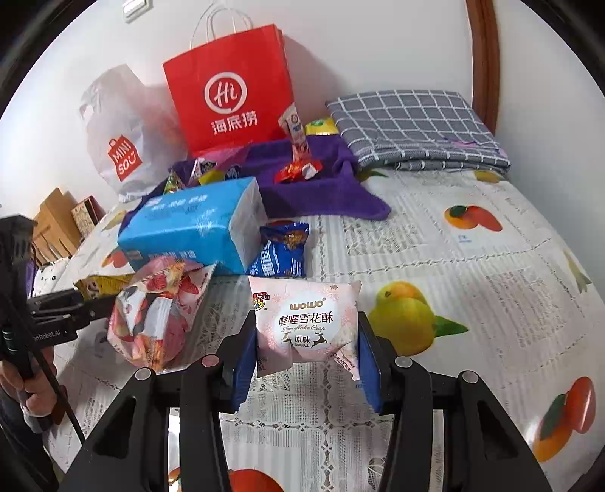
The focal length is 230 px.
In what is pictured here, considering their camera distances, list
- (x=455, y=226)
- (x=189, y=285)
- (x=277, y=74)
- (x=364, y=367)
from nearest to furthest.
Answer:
(x=364, y=367) → (x=189, y=285) → (x=455, y=226) → (x=277, y=74)

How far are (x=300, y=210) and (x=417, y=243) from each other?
0.130 metres

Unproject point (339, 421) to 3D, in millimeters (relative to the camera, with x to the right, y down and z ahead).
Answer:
(18, 94, 109)

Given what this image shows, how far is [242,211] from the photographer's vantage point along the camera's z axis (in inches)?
7.80

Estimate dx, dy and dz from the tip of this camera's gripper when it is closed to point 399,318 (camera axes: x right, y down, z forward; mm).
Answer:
(64, 7, 24)

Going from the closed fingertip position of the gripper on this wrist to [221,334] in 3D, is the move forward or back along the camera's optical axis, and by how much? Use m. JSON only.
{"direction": "forward", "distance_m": 0.034}

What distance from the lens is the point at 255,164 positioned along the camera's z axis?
0.394 m

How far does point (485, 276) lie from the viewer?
0.532 feet

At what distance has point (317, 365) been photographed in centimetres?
13.6

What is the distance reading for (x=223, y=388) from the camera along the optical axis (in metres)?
0.065

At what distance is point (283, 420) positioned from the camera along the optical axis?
0.370 ft

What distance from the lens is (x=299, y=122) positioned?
10.75 inches

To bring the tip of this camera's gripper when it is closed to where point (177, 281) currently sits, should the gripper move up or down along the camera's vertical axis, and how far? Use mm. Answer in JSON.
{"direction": "up", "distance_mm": 20}

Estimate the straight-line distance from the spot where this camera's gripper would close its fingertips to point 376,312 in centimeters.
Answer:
5.8

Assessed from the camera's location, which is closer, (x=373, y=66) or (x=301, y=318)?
(x=301, y=318)

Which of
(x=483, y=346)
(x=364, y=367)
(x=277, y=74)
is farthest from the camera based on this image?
(x=277, y=74)

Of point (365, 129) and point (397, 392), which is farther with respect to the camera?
point (365, 129)

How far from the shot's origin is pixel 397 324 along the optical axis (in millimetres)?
150

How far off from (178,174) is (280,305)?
16.80 inches

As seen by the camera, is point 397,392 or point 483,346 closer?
point 397,392

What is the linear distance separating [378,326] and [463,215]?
0.589 feet

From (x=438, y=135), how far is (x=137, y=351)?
51.2cm

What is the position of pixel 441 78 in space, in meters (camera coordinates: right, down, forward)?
(0.318, -0.423, 0.357)

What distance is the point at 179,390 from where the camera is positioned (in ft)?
0.207

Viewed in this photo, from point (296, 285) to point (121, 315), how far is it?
12.2 cm

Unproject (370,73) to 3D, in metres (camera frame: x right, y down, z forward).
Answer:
(0.138, -0.403, 0.379)

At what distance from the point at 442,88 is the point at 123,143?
73.8cm
